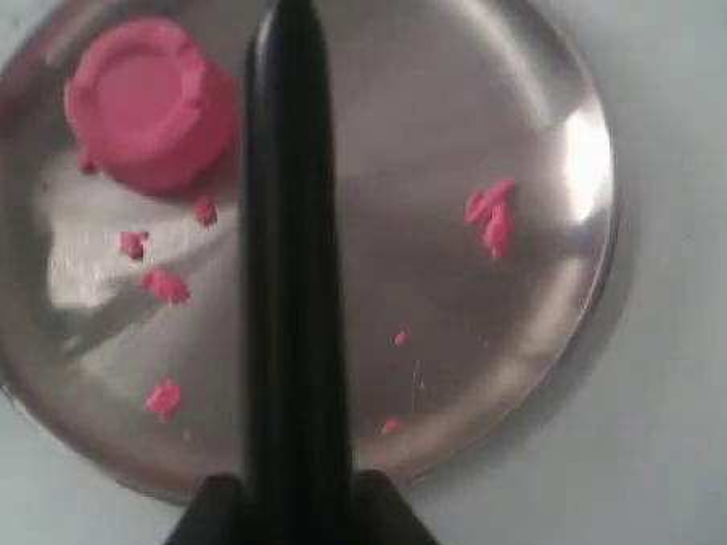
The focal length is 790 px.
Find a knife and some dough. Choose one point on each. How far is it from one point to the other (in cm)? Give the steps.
Knife: at (288, 320), depth: about 10.7 cm
Dough: at (150, 108), depth: about 31.7 cm
Difference in the image plane: about 10.7 cm
Depth difference = 31.7 - 10.7 = 21.0 cm
Straight-line distance = sqrt(difference in the image plane^2 + depth difference^2) = sqrt(10.7^2 + 21.0^2) = 23.6 cm
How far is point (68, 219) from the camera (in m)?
0.336
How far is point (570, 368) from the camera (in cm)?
30.0
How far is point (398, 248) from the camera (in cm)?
31.6
